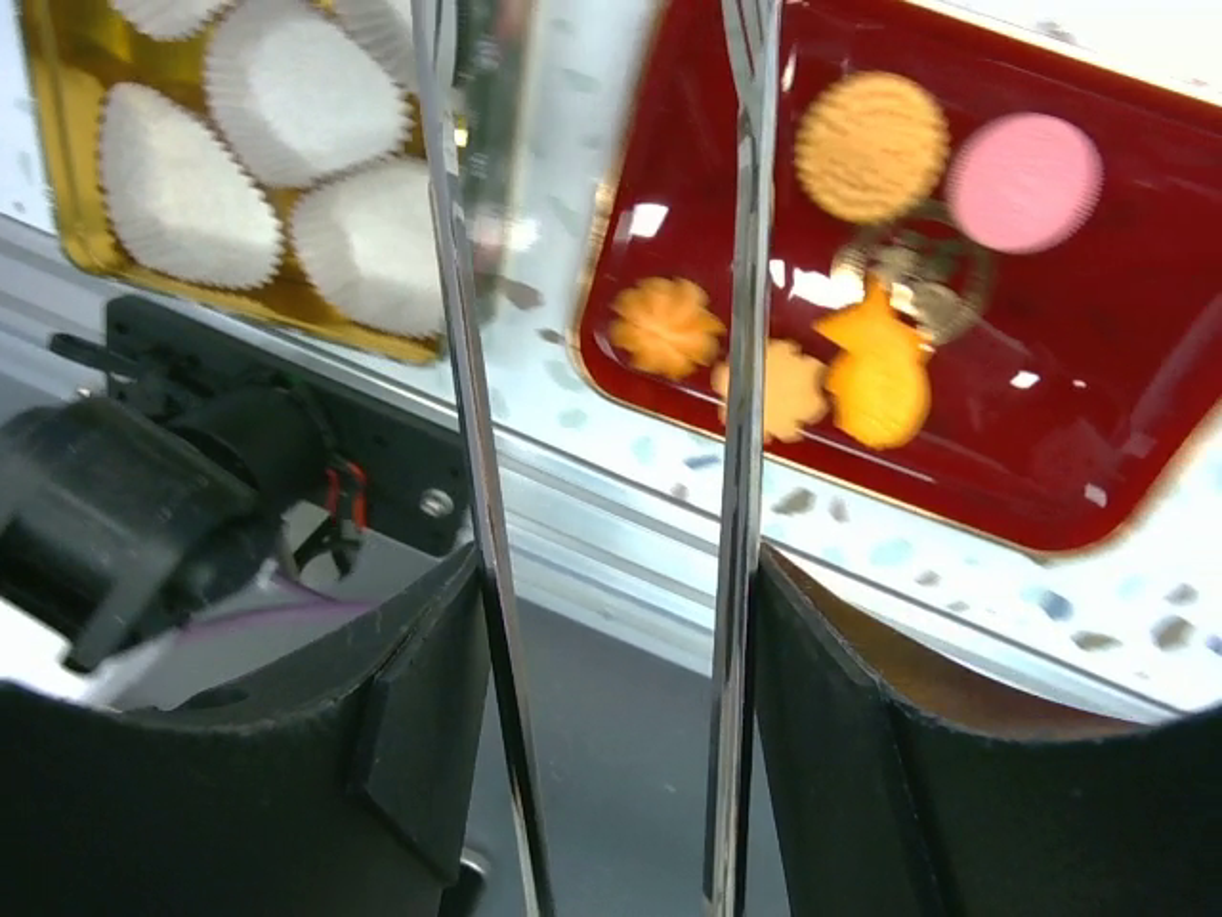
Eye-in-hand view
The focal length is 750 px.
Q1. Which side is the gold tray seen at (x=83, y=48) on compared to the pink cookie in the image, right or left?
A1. Left.

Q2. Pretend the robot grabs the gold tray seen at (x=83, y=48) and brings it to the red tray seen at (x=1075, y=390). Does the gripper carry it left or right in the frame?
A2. Right.

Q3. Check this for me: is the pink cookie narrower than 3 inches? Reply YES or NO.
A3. YES.

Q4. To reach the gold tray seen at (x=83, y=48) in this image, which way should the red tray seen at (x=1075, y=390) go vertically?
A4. Up.

